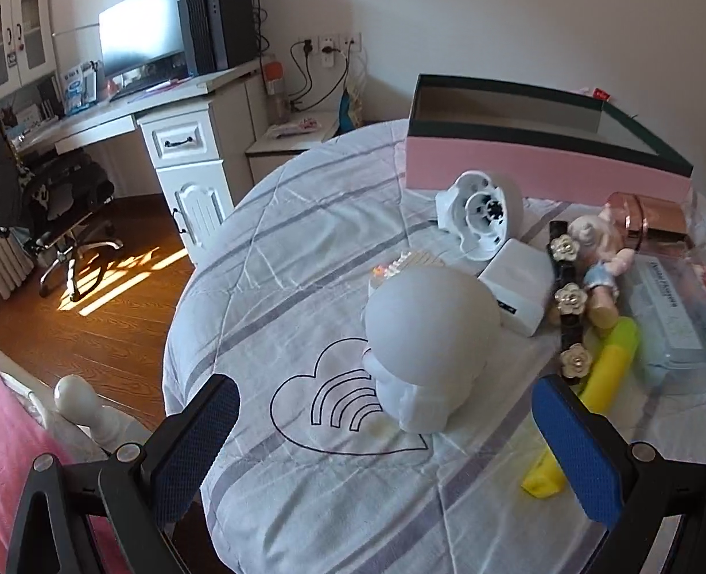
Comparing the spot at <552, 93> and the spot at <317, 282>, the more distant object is the spot at <552, 93>.
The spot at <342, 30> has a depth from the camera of 112.2 centimetres.
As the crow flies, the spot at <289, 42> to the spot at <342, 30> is 22.7 centimetres.
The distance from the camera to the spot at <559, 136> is 22.6 centimetres.
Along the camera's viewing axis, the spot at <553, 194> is 26.0 centimetres out.
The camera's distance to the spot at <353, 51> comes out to 118.2 centimetres.
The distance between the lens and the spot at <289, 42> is 117.7 centimetres.
